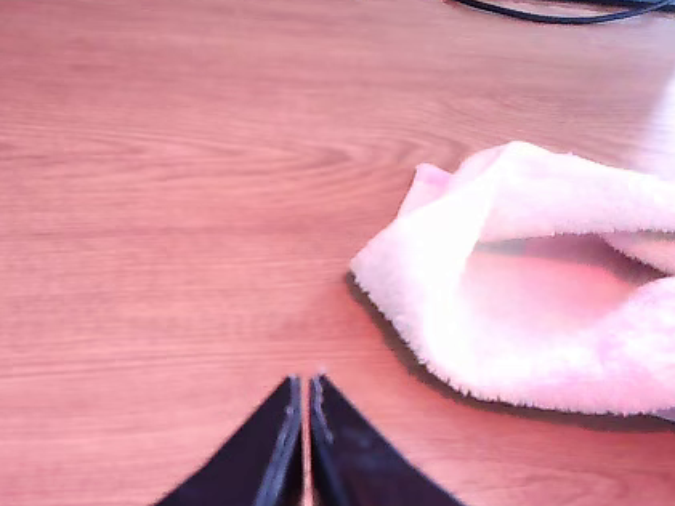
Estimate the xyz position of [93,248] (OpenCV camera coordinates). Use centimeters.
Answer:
(-9.0, -0.1, 26.2)

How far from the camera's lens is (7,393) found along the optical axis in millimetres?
216

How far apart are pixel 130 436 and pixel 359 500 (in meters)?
0.146

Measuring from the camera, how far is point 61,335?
235mm

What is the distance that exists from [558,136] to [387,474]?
0.320 metres

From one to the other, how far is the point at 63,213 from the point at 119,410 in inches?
3.52

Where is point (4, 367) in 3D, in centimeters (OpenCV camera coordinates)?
(-10.5, 3.6, 22.2)

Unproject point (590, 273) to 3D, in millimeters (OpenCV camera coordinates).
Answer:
(106, 8, 315)

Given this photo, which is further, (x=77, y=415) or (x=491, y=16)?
(x=491, y=16)

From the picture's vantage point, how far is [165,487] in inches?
8.21

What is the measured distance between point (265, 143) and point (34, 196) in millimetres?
104

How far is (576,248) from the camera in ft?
1.062

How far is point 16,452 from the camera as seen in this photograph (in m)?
0.205

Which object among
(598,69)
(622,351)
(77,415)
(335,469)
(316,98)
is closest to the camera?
(335,469)

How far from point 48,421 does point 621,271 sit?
0.236 m

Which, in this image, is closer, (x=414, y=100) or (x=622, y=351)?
(x=622, y=351)

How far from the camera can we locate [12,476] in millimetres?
200

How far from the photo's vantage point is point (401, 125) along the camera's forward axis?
36.1 centimetres

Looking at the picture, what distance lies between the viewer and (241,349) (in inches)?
9.74

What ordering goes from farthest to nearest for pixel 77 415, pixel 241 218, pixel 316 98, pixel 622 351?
pixel 316 98, pixel 241 218, pixel 622 351, pixel 77 415

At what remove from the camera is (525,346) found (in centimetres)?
27.4

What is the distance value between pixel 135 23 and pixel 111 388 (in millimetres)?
222

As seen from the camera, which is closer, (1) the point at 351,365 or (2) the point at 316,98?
(1) the point at 351,365
